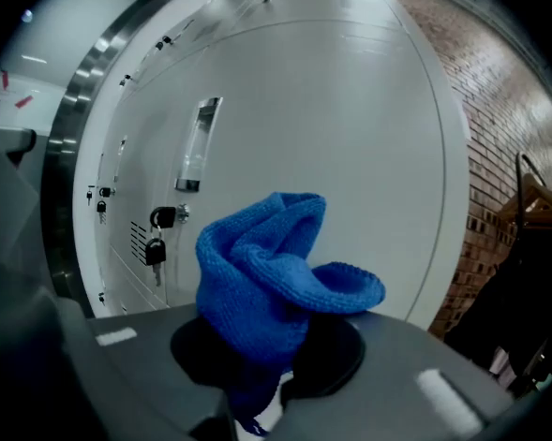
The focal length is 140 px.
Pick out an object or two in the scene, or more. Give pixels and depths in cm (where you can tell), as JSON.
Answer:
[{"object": "blue knitted cloth", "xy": [274, 271]}, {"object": "bright vertical plate", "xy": [200, 146], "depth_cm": 12.6}]

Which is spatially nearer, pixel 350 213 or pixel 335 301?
pixel 335 301

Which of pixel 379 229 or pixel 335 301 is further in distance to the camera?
pixel 379 229

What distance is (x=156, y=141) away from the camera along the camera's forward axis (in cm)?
15.2

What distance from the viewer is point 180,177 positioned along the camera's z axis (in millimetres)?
135

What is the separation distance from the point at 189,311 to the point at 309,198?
0.091 meters

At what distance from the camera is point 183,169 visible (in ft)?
0.436

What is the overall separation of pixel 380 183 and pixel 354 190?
0.019 metres

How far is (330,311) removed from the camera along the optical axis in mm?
51

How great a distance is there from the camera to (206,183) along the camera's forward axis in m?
0.123

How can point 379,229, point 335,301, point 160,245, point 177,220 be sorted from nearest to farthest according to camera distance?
point 335,301, point 379,229, point 160,245, point 177,220

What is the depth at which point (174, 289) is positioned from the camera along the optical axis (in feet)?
0.476

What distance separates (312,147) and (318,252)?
76 millimetres

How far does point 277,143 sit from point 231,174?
0.154 ft

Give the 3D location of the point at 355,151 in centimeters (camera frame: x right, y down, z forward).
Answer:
(5.7, -4.9, 8.7)

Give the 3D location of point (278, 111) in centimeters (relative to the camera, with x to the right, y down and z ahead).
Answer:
(0.3, -9.1, 10.1)

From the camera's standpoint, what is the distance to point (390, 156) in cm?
8.0

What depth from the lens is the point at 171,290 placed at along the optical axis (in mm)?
147
